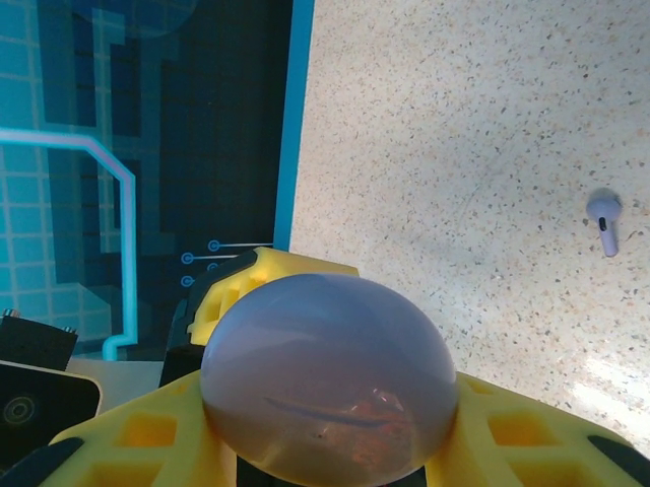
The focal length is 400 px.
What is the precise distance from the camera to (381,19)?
388 mm

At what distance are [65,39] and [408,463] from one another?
565 millimetres

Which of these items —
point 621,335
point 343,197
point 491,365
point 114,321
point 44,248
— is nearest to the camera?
point 621,335

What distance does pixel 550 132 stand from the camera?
0.821 ft

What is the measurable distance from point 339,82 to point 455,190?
215 mm

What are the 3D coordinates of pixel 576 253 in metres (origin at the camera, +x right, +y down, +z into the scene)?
(0.152, 0.003, 0.239)

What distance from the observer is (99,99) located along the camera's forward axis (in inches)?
18.96

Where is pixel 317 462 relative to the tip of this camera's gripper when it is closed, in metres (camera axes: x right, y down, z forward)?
(-0.003, 0.000, -0.029)

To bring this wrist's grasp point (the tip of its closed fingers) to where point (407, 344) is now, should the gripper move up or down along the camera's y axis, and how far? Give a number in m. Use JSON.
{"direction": "up", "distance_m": 0.019}

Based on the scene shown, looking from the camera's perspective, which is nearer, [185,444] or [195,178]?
[185,444]

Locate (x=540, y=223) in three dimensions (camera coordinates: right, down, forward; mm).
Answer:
(140, -16, 258)

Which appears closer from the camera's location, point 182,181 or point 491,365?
point 491,365

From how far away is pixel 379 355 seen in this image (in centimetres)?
6.2

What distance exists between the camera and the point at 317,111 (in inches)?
19.60

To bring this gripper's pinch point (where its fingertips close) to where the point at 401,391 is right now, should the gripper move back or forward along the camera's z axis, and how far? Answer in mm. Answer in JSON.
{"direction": "back", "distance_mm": 31}

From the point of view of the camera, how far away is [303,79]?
544 millimetres

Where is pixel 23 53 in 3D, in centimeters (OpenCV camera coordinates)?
(-33.5, -21.5, 43.6)

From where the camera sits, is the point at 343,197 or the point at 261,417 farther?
the point at 343,197

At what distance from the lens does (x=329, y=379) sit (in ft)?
0.20

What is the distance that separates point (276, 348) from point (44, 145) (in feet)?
1.76

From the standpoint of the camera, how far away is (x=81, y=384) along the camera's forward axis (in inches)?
5.15

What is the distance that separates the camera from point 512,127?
27.3cm

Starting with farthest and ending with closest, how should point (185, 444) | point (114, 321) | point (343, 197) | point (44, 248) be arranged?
point (114, 321), point (44, 248), point (343, 197), point (185, 444)

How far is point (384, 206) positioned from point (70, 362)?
1.008 feet

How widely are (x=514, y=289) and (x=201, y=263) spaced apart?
458 mm

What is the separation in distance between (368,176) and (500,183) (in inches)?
6.18

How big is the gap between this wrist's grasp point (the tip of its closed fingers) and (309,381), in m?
0.03
